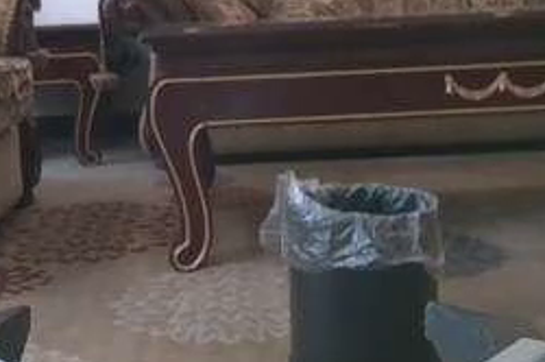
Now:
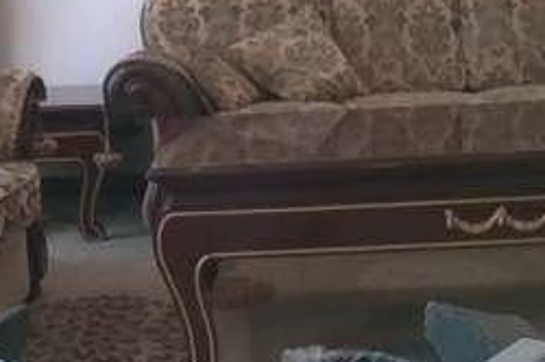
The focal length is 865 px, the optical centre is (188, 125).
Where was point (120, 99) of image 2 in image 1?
[117, 17]
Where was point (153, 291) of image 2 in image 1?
[149, 198]
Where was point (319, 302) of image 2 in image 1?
hidden
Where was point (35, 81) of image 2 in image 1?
out of view
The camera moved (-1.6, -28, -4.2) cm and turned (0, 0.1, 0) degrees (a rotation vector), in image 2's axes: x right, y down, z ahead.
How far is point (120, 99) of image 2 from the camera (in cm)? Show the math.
Match in image 1: (117, 17)
Lens distortion: small
Without the rotation = (117, 17) rotated by (0, -0.1, 0) degrees = (115, 17)
Shift in y = 17 − 99 = -82 px
Pixels from centre = 17 − 125 = -108 px
Depth = (focal length × move down − pixels from centre × move ahead) ÷ shift = (865 × (-28) − (-108) × (-4.2)) ÷ (-82) = (-24220 − 453.6) ÷ (-82) = -24673.6 ÷ (-82) = 300.9 cm
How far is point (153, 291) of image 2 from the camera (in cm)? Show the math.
Match in image 1: (149, 198)
Lens distortion: small
Without the rotation = (149, 198) rotated by (0, -0.1, 0) degrees = (147, 198)
Shift in y = 198 − 291 = -93 px
Pixels from centre = 198 − 125 = 73 px
Depth = (focal length × move down − pixels from centre × move ahead) ÷ shift = (865 × (-28) − 73 × (-4.2)) ÷ (-93) = (-24220 − (-306.6)) ÷ (-93) = -23913.4 ÷ (-93) = 257.1 cm
